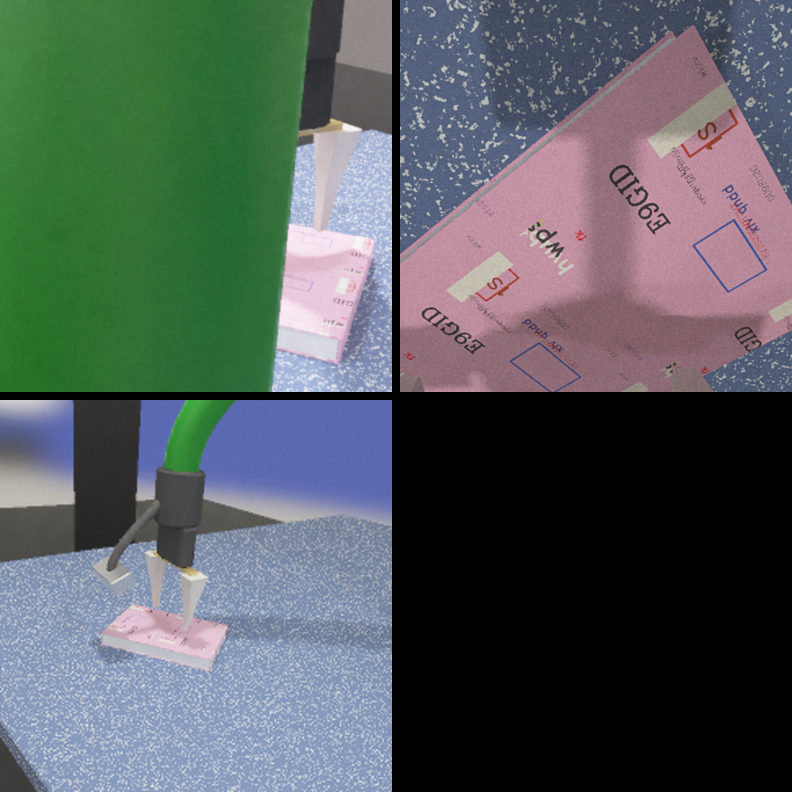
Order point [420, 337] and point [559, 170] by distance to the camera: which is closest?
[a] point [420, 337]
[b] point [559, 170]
[b] point [559, 170]
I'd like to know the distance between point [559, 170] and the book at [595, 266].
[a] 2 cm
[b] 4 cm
[b] 4 cm
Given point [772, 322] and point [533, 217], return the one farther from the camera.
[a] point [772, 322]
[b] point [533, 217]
[a] point [772, 322]
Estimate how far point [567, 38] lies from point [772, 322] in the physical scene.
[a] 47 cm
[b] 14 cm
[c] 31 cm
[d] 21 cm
[b] 14 cm
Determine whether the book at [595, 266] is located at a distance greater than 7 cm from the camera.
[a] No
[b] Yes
[b] Yes
